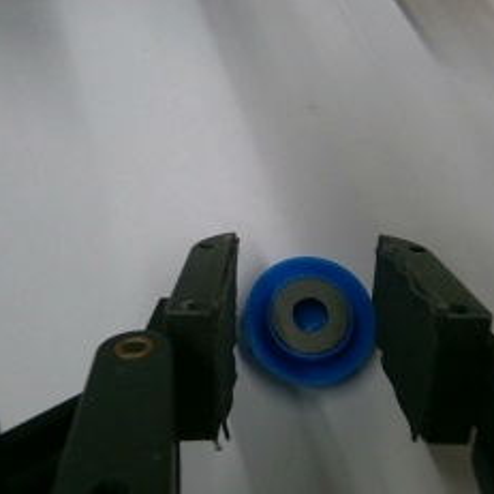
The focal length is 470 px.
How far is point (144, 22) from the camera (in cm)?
15.3
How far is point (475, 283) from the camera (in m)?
0.117
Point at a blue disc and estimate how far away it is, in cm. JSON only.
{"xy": [309, 328], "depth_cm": 10.5}
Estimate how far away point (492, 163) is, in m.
0.133
